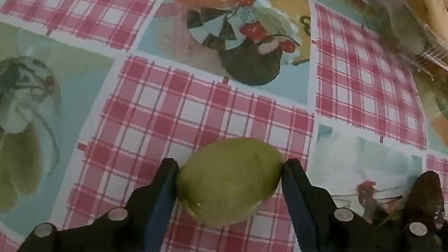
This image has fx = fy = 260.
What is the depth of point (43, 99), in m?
0.125
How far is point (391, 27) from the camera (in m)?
0.221
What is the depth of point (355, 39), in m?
0.220
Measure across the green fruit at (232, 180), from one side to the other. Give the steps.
Actual size ≈ 3.5 cm
Edges: (199, 149), (259, 205)
Size in pixels = √((259 − 199)² + (205 − 149)²) = 82 px
